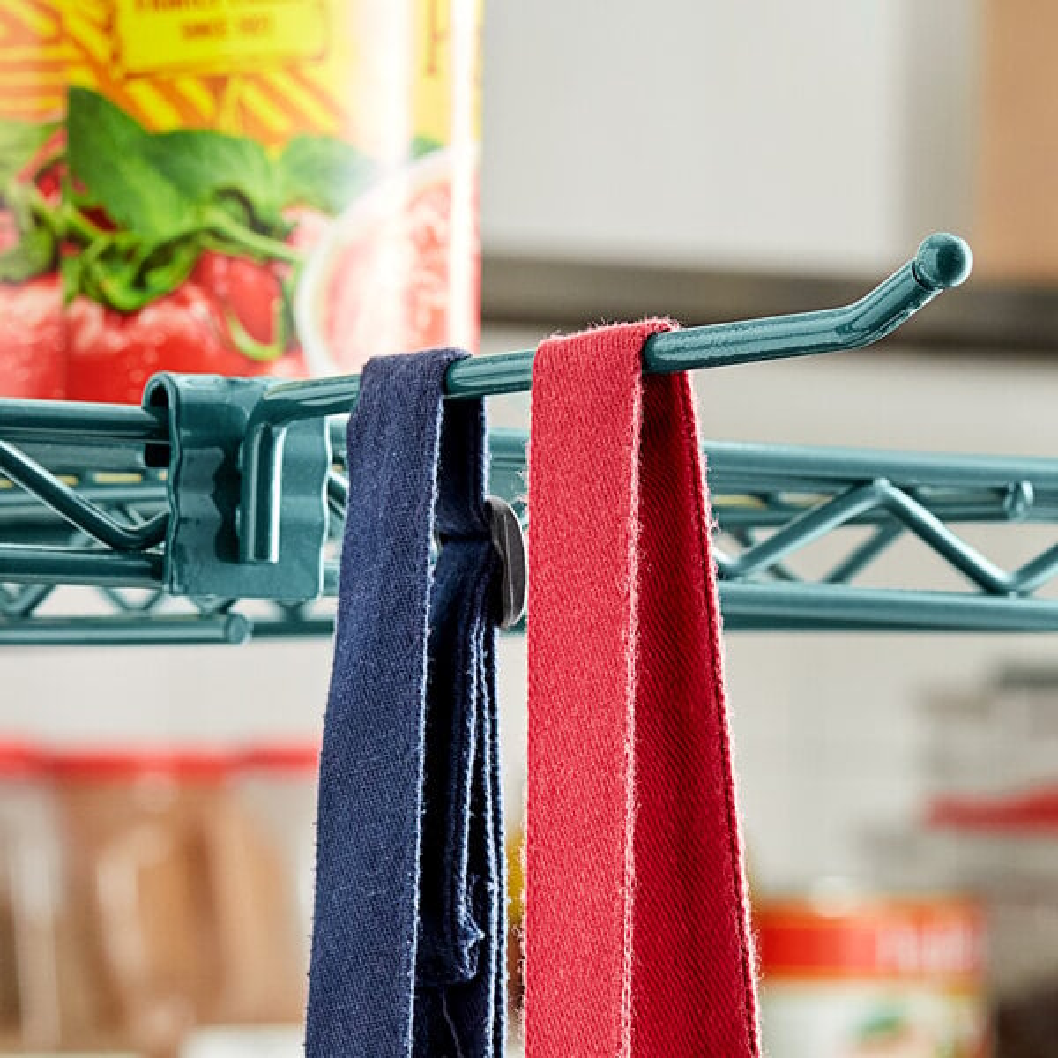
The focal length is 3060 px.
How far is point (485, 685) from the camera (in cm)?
59.8
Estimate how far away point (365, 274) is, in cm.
68.2
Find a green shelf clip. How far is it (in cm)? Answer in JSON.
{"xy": [219, 492], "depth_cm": 64.6}
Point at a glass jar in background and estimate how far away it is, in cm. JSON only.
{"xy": [143, 889], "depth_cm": 178.7}
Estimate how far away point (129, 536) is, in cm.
64.8
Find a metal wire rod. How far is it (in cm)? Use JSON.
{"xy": [658, 360], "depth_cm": 55.0}
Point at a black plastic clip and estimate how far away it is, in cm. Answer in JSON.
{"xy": [508, 559], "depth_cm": 59.9}
